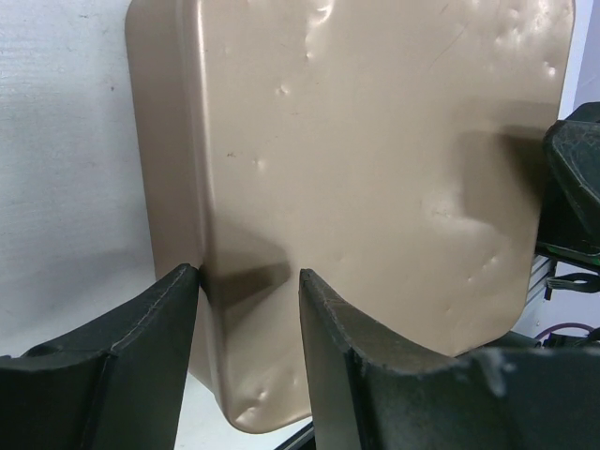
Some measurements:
(1) If I'm looking through this camera, how far away is the spot at (347, 41)?
Solution: 14.1 centimeters
(2) Determine whether the spot at (259, 163) is located at a distance greater than 20 centimeters from the camera. Return a boolean.
Solution: false
(3) Is the camera closer to the spot at (571, 339) than to the spot at (224, 94)? Return a boolean.
Solution: false
(4) Measure the spot at (571, 339) to the spot at (310, 47), straight line.
Solution: 51.5 centimeters
(5) Tell me the distance between the camera and the spot at (108, 150).
Solution: 16.0 centimeters
(6) Depth estimate for the spot at (310, 47), please.
Solution: 13.4 centimeters
(7) Estimate the distance between the camera and the spot at (202, 196).
Solution: 12.8 centimeters
